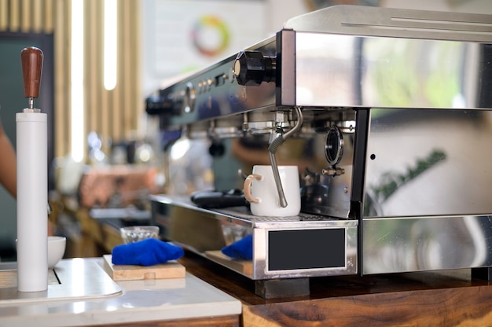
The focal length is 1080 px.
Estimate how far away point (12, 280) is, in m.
2.026
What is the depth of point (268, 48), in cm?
192.0
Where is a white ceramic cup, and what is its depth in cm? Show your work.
Pixel: (269, 192)
Edges: (244, 185), (300, 196)
Size in the image = √((300 − 244)² + (196 − 185)²) = 57 px
Real size ≈ 10.6 cm
Depth = focal length × real size ÷ size in the image = 1080 × 10.6 ÷ 57 = 200.8 cm
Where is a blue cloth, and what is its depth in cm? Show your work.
Pixel: (145, 252)
Edges: (112, 255), (182, 250)
Size in the image = √((182 − 112)² + (255 − 250)²) = 70 px
Real size ≈ 13.5 cm
Depth = focal length × real size ÷ size in the image = 1080 × 13.5 ÷ 70 = 208.3 cm
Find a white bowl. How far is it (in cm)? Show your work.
Pixel: (56, 249)
Edges: (51, 268), (59, 236)
Size in the image = √((59 − 51)² + (268 − 236)²) = 33 px
Real size ≈ 6.5 cm
Depth = focal length × real size ÷ size in the image = 1080 × 6.5 ÷ 33 = 212.7 cm
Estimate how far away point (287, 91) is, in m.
1.857
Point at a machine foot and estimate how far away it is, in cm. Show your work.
Pixel: (281, 288)
Edges: (255, 288), (308, 286)
Size in the image = √((308 − 255)² + (288 − 286)²) = 53 px
Real size ≈ 9.4 cm
Depth = focal length × real size ÷ size in the image = 1080 × 9.4 ÷ 53 = 191.5 cm
